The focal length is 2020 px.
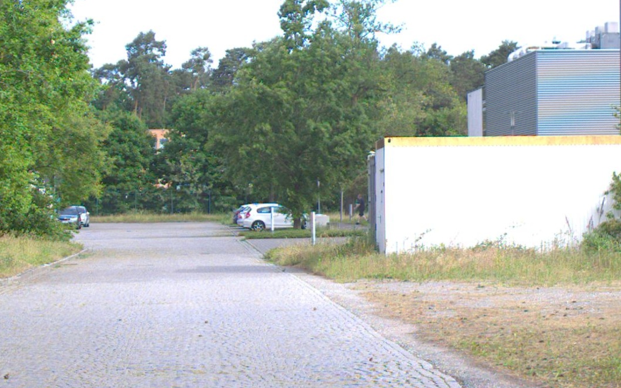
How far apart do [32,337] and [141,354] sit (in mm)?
3403

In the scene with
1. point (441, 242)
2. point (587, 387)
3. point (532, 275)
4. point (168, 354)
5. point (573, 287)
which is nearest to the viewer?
point (587, 387)

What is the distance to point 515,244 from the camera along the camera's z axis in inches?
1658

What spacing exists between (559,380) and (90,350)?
5.92m

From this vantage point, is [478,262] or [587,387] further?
[478,262]

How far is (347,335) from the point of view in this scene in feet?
74.9

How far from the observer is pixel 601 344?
21.5 metres

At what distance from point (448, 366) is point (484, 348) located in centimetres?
259

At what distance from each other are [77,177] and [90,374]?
184ft

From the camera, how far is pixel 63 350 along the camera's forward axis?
68.8 ft

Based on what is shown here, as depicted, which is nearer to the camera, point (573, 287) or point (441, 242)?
point (573, 287)

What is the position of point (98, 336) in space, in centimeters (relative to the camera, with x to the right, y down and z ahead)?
(-243, 162, 2304)

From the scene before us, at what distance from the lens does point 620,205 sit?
140 ft

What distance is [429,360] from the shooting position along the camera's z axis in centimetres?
1920

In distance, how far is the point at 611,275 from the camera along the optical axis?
1421 inches

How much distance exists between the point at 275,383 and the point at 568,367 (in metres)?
3.05

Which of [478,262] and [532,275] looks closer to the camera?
[532,275]

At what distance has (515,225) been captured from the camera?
1676 inches

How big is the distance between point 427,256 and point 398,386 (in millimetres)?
23827

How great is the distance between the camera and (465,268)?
38.6m

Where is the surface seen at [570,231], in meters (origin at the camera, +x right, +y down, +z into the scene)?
(5.45, 0.77, 42.58)

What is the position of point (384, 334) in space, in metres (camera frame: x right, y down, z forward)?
(0.85, 1.60, 23.13)

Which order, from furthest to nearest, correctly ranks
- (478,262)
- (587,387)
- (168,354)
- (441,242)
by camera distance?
(441,242) → (478,262) → (168,354) → (587,387)
